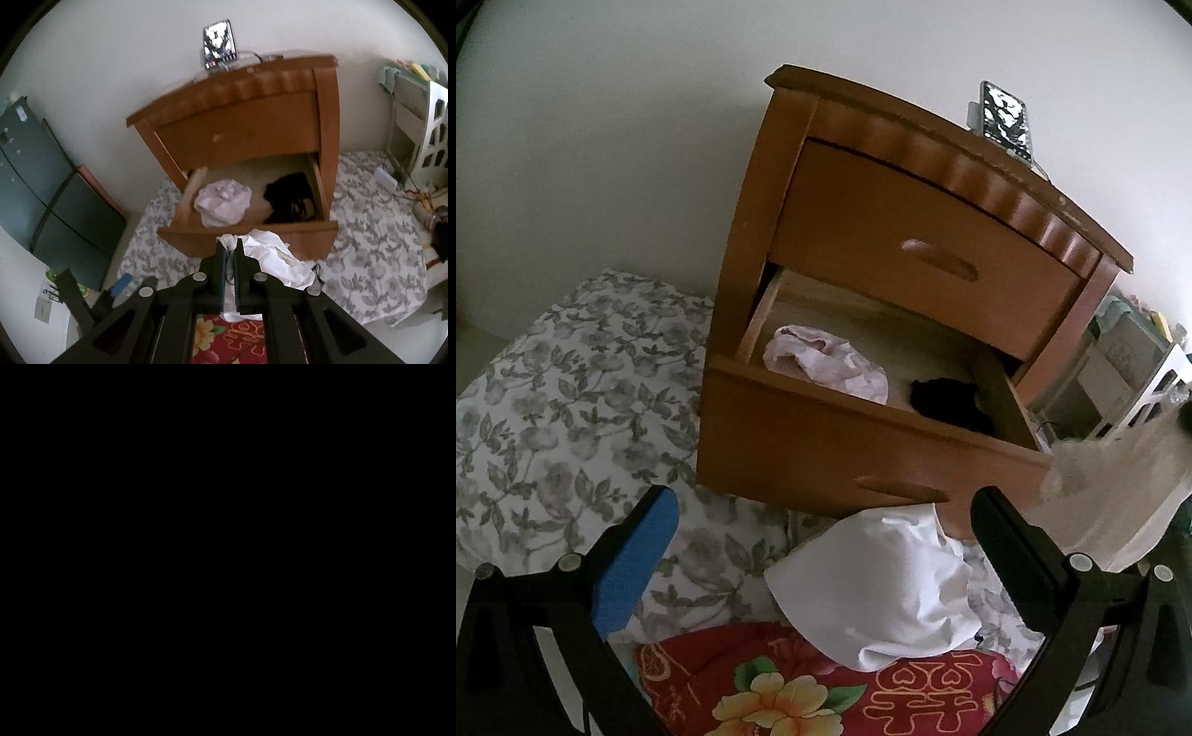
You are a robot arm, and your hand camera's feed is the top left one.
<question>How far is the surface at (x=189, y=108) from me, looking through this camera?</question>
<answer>32.6 centimetres</answer>
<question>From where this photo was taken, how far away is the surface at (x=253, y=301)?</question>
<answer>6.7 centimetres</answer>
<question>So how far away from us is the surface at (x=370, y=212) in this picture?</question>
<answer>44.8 centimetres</answer>
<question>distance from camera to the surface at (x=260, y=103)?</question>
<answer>29.8 centimetres</answer>
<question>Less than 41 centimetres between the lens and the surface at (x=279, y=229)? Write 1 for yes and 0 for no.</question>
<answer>1</answer>
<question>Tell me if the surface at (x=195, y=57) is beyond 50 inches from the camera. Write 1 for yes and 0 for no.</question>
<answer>0</answer>
